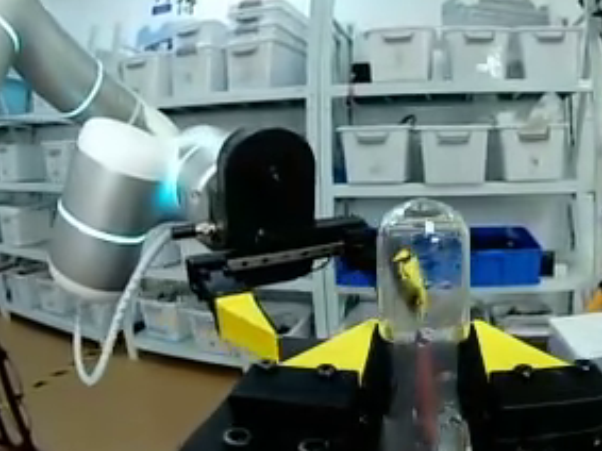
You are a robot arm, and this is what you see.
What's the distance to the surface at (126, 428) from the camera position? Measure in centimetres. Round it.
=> Looks like 168 centimeters.
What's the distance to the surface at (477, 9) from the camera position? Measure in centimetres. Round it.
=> Looks like 204 centimeters.
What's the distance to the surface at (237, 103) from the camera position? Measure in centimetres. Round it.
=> Looks like 208 centimeters.
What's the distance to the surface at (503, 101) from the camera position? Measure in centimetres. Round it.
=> Looks like 194 centimeters.
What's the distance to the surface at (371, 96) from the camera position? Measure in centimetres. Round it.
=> Looks like 185 centimeters.
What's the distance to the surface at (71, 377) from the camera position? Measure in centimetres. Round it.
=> Looks like 209 centimeters.
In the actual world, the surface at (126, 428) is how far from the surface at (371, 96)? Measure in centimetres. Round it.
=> My estimate is 179 centimeters.
